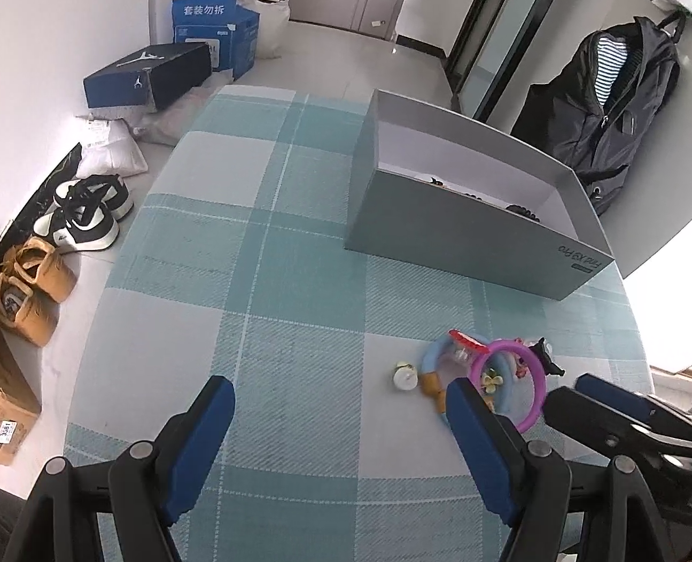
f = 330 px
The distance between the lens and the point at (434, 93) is 143.8 cm.
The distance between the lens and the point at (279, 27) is 113.5 cm.
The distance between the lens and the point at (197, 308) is 15.6 cm.
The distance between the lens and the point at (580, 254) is 17.4 cm.
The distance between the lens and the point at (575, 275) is 19.4 cm.
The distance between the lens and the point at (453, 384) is 10.6 cm.
